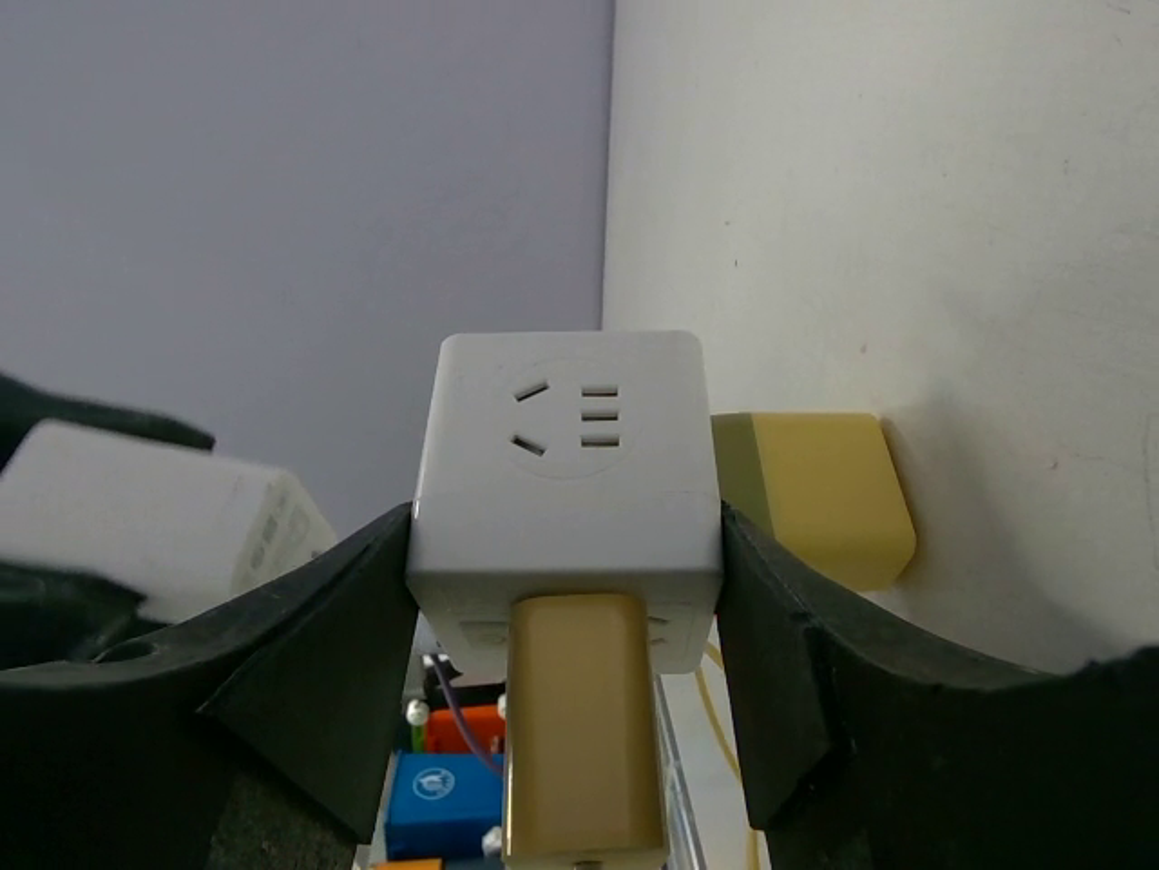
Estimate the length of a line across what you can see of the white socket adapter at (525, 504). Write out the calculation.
Actual span ≈ 5.6 cm
Edge pixels: (416, 507), (718, 500)
Span in pixels = √((718 − 416)² + (507 − 500)²) = 302 px
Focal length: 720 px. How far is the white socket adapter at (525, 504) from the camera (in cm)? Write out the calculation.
Depth = focal length × actual span / span in pixels = 720 × 5.6 / 302 = 13.4 cm
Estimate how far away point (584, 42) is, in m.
0.72
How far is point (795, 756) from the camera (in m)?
0.09
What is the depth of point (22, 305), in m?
0.75
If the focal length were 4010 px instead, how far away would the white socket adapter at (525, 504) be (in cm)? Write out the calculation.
Depth = focal length × actual span / span in pixels = 4010 × 5.6 / 302 = 74.4 cm
